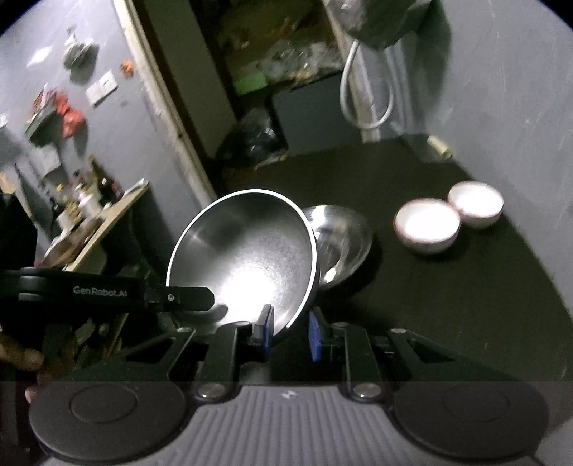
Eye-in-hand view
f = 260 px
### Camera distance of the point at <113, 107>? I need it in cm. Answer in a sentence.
Looking through the camera, the point at <113, 107> is about 82.4 centimetres away.

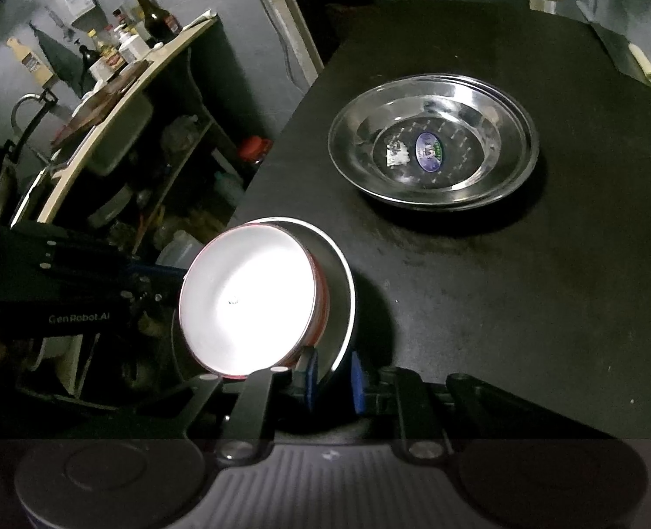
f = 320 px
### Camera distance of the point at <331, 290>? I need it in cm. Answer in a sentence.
Looking through the camera, the point at <331, 290> is about 16.4 centimetres away.

